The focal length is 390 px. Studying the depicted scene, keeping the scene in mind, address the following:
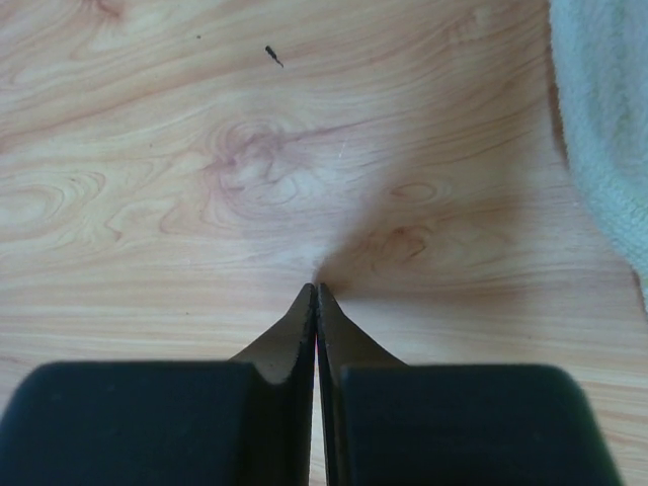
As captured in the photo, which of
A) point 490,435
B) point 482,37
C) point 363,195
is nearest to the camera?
point 490,435

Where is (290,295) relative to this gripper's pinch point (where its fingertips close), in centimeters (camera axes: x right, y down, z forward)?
(-1.1, 0.1, 0.8)

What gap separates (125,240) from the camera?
0.179m

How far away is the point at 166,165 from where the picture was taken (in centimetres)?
15.0

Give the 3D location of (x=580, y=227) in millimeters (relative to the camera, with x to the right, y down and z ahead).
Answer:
(72, -4, 107)

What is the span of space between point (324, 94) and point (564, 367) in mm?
117

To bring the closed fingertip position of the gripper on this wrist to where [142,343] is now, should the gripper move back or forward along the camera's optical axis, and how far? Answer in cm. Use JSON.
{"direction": "forward", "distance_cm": 6.4}

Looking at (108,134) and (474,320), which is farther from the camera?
(108,134)

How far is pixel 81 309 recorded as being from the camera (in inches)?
8.67

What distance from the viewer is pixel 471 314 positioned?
0.431 ft

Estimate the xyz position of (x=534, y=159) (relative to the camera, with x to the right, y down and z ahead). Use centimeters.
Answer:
(5.7, -2.2, 10.3)

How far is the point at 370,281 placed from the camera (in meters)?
0.140

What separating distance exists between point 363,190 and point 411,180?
0.051 feet

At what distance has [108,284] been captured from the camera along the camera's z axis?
0.199m

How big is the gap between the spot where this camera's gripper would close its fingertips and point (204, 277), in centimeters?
5.4

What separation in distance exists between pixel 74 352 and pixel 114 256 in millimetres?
106

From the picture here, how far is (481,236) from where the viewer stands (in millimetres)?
118

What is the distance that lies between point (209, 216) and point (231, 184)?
0.019m

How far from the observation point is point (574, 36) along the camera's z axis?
84 millimetres

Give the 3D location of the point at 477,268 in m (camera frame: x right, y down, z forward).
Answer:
(0.050, 0.009, 0.123)

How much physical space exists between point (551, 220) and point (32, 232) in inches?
9.26

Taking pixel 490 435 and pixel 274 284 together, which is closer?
pixel 490 435

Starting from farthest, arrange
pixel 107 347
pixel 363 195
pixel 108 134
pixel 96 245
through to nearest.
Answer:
pixel 107 347
pixel 96 245
pixel 108 134
pixel 363 195

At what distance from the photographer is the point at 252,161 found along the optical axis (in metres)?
0.135

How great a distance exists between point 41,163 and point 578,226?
0.695 ft

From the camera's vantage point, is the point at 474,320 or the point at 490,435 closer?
the point at 490,435

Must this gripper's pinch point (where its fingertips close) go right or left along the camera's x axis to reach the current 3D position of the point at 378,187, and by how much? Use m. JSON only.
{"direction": "right", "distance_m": 0.019}
